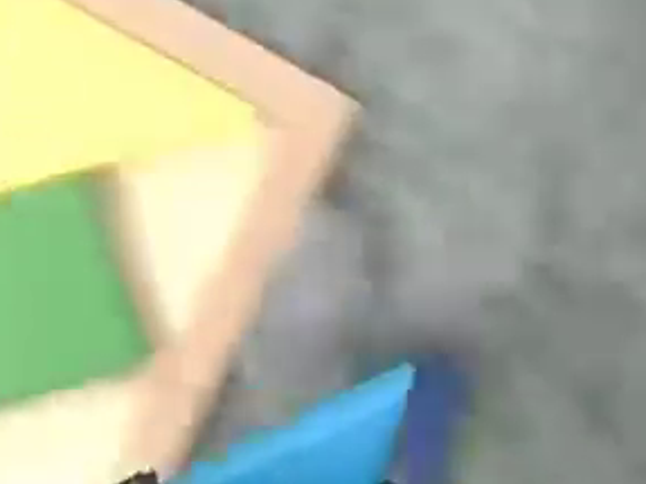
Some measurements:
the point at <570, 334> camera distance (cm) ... 20.1
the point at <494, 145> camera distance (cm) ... 19.9
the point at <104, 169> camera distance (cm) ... 18.0
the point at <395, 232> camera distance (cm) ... 19.6
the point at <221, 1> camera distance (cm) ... 19.2
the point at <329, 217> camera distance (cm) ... 19.3
